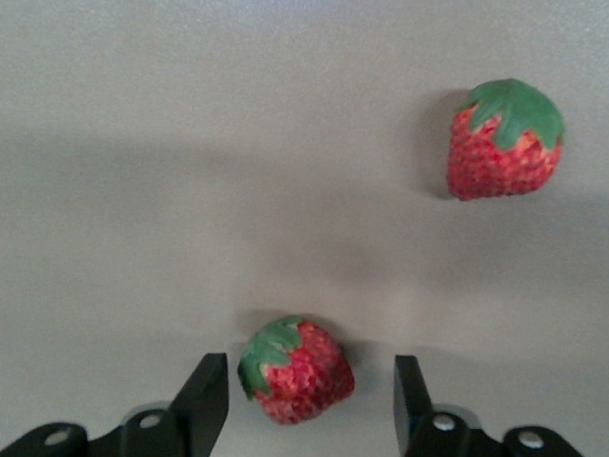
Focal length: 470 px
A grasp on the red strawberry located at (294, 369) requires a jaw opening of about 0.033m.
